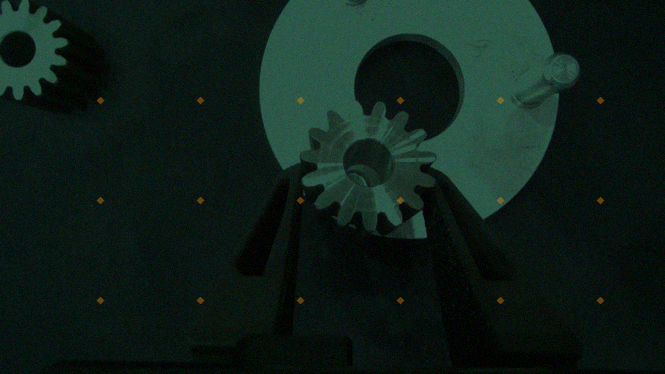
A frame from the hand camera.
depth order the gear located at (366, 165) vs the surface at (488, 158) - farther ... The surface at (488, 158)
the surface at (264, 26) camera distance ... 161mm
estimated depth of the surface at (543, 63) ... 133mm
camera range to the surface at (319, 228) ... 160mm
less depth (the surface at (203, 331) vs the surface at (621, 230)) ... The surface at (203, 331)
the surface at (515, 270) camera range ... 78mm
